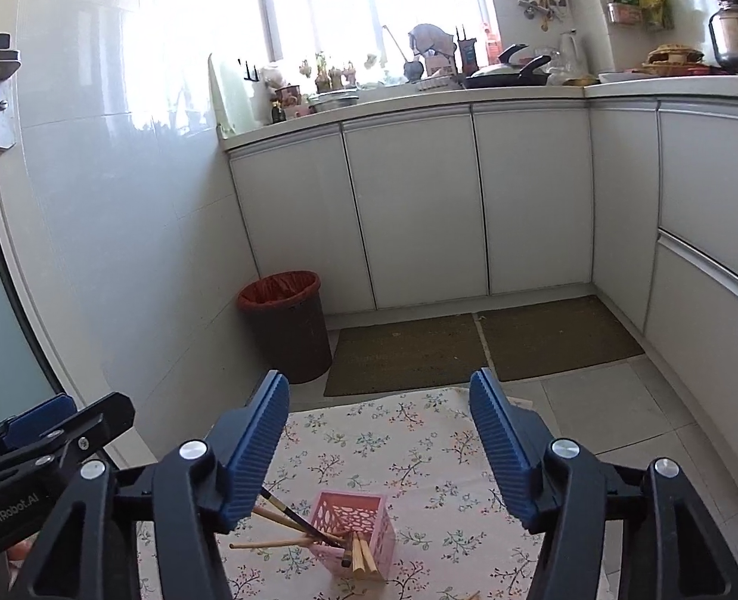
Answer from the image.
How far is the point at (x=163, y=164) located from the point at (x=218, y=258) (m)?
Roughly 0.337 metres in a straight line.
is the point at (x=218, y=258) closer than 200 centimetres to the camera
yes
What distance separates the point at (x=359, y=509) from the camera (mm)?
It's about 361 millimetres away.
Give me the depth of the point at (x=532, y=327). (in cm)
It's 115.6 centimetres away.
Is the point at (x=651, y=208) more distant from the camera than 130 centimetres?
no
